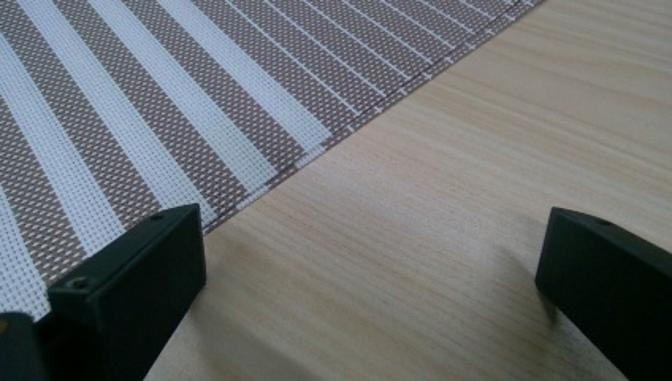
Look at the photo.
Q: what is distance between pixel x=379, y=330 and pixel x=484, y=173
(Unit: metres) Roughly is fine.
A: 0.06 metres.
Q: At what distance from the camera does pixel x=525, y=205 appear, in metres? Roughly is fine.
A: 0.11 metres.
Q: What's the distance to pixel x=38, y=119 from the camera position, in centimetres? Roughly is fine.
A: 12 centimetres.
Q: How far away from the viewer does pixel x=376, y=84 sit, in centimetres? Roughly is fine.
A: 13 centimetres.
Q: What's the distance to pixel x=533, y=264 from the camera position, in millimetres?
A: 100 millimetres.
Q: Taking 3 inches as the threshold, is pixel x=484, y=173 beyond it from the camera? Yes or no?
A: Yes.
